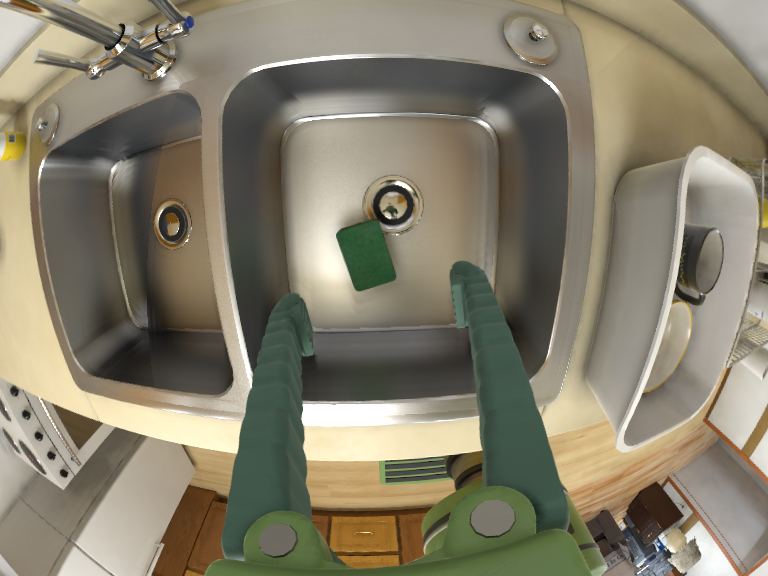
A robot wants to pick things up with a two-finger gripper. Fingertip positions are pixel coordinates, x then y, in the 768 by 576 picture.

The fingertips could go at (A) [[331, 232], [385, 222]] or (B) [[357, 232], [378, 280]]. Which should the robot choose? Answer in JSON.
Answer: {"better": "A", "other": "too_narrow"}

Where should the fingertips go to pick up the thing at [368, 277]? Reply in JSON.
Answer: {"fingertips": [[339, 261], [394, 244]]}

